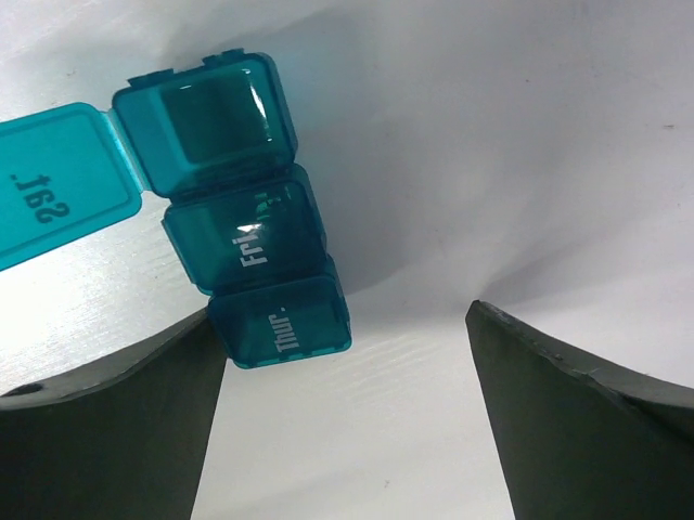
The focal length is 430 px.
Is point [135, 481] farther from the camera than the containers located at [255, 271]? no
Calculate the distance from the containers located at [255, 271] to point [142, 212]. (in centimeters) 4.7cm
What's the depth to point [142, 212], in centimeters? 13.2cm
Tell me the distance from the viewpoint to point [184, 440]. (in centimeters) 10.9cm
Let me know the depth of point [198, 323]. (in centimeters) 12.1cm
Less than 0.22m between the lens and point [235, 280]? yes
